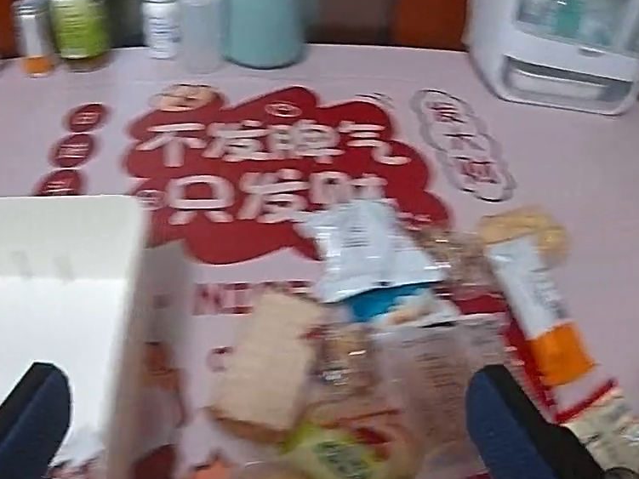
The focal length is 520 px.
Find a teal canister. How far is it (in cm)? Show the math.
Position in the image: (263, 37)
Endpoints: (227, 13), (301, 12)
Span in pixels = √((301 − 227)² + (13 − 12)²) = 74 px
Actual span ≈ 9.6 cm
Distance from the camera = focal length × actual span / span in pixels = 520 × 9.6 / 74 = 67.5 cm
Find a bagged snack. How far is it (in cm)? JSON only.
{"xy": [532, 294], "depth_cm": 37.0}
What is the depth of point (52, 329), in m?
0.381
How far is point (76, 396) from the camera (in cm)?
34.1
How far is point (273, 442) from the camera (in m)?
0.318
